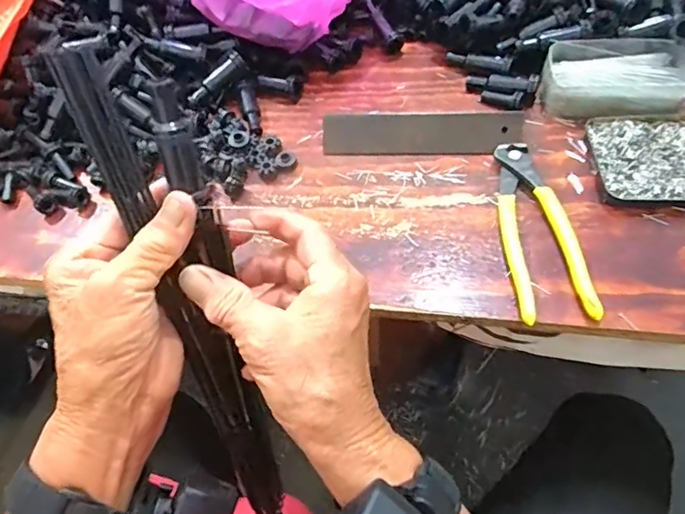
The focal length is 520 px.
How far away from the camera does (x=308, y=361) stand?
9.89 inches

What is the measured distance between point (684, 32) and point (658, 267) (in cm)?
21.7

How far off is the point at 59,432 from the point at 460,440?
892 millimetres

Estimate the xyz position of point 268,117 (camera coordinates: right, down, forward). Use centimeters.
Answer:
(-7.3, -13.8, 51.7)

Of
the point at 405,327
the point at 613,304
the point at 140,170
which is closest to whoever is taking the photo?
the point at 140,170

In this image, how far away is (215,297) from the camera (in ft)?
0.883

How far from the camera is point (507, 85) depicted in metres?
0.491

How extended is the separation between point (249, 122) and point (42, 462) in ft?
1.125

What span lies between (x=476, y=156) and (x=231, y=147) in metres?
0.221

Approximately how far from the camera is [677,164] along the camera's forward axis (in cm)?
43.5

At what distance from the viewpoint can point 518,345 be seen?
0.451 meters

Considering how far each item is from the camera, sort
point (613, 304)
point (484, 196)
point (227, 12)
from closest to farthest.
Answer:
point (613, 304), point (484, 196), point (227, 12)

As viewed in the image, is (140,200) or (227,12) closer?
(140,200)

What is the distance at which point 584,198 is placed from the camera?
430mm

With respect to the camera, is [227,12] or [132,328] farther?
[227,12]

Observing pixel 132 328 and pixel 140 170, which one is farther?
pixel 140 170

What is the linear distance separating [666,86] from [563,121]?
0.084 metres

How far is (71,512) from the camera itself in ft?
0.798

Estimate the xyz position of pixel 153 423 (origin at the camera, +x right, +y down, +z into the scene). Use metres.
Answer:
(-0.098, 0.086, 0.270)

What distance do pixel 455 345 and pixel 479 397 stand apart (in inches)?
4.70

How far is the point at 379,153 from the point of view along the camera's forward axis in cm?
48.1

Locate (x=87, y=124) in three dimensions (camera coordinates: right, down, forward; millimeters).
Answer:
(-124, -64, 254)

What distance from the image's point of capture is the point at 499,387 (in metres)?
1.056
